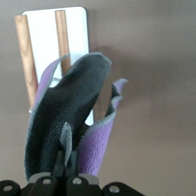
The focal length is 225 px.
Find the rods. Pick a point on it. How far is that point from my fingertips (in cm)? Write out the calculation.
Where the fingertips would meet: at (67, 172), depth ≈ 16.4 cm
Rods: at (25, 54), depth ≈ 26.4 cm
Forward = object depth − fingertip depth = 26.4 − 16.4 = 10.0 cm
Right of the fingertips ≈ -5.6 cm
Down from the fingertips ≈ -10.2 cm
Distance = √(forward² + right² + down²) = √(10.0² + (-5.6)² + (-10.2)²) = 15.3 cm
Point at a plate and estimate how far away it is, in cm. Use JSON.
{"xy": [77, 27], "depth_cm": 36.7}
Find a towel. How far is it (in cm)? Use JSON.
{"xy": [67, 103], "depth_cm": 19.0}
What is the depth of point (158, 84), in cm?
40.2
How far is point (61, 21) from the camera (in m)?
0.272
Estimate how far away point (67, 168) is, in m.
0.134
